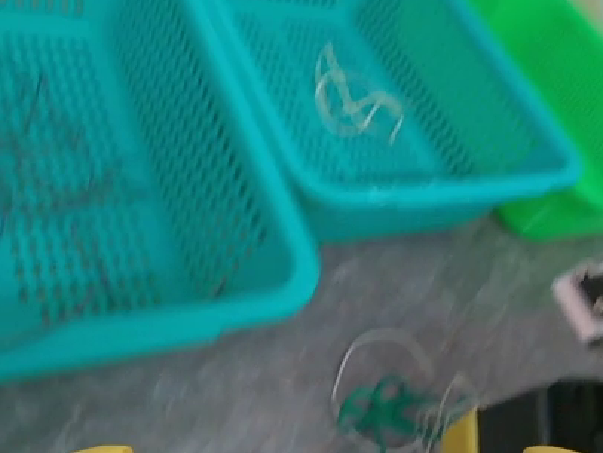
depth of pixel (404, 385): 39.4 cm
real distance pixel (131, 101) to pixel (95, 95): 2.7 cm
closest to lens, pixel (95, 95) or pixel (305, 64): pixel (95, 95)
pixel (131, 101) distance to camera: 43.2 cm
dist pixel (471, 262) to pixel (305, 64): 24.3 cm
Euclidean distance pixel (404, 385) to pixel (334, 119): 25.0 cm
